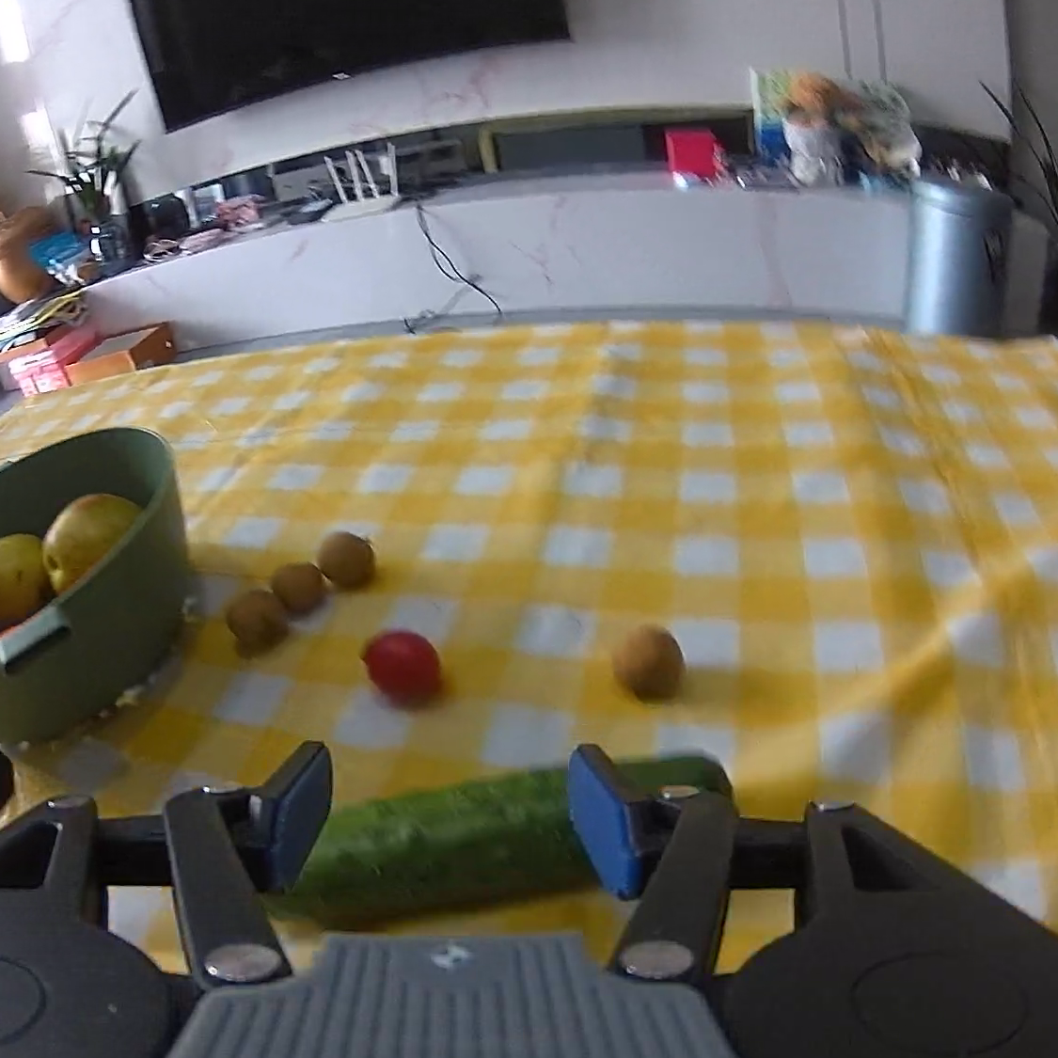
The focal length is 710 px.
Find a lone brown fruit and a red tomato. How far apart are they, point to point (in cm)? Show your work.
Lone brown fruit: at (649, 662), depth ≈ 25.9 cm
Red tomato: at (404, 664), depth ≈ 28.0 cm
Offset in the image plane ≈ 9.3 cm
Depth offset = 28.0 − 25.9 = 2.1 cm
Distance = √(offset in the image plane² + depth offset²) = √(9.3² + 2.1²) = 9.5 cm
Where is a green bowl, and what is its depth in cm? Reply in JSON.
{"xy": [125, 598], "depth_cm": 28.3}
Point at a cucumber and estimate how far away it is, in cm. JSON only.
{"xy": [454, 843], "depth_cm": 20.1}
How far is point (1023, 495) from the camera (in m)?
0.306
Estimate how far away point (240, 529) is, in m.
0.416
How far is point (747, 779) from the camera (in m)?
0.228
